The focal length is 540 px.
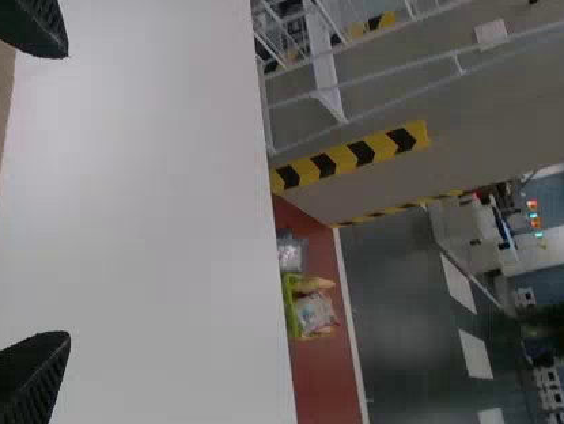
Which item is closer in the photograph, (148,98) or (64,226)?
(64,226)

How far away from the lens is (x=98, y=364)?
0.356 metres

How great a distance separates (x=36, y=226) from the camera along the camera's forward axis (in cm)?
34.3

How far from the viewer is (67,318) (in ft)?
1.132

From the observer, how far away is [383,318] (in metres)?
3.898

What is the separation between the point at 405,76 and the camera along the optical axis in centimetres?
234.5

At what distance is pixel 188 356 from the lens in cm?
44.0

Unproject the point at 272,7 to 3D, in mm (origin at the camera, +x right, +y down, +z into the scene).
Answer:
(-45, -973, 2502)

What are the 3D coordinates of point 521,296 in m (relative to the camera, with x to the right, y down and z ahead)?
(5.354, 1.904, 12.019)

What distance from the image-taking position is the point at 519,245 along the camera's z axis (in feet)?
36.776

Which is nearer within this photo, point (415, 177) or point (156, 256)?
point (156, 256)

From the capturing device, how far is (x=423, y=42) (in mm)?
2410

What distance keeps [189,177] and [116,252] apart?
13.6 cm

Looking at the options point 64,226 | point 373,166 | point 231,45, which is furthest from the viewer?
point 373,166

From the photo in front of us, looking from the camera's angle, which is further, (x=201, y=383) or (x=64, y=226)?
(x=201, y=383)

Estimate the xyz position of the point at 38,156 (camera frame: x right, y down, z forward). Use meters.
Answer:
(-0.165, -0.038, 0.361)

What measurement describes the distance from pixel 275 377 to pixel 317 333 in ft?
5.310

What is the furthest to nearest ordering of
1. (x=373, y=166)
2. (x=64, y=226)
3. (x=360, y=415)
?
(x=360, y=415) → (x=373, y=166) → (x=64, y=226)

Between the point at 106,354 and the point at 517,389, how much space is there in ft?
35.176

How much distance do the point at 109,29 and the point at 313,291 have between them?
5.877ft

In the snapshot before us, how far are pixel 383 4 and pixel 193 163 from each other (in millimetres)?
2314

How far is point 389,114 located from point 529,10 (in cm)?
72.0

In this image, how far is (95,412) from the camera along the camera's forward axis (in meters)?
0.345
